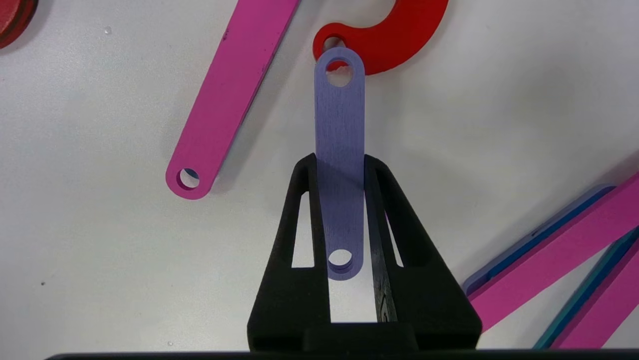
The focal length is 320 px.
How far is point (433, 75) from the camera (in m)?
0.138
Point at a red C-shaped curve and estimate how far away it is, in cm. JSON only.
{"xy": [385, 43], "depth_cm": 12.9}
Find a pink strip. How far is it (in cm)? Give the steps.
Position in the image: (258, 24)
Opposite edges: (203, 81), (250, 103)
Span in the image = √((250 - 203)² + (103 - 81)²) = 52 px
True span ≈ 2.0 cm
Distance = focal length × true span / span in the image = 320 × 2.0 / 52 = 12.3 cm
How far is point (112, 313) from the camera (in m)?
0.165
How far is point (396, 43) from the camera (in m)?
0.129
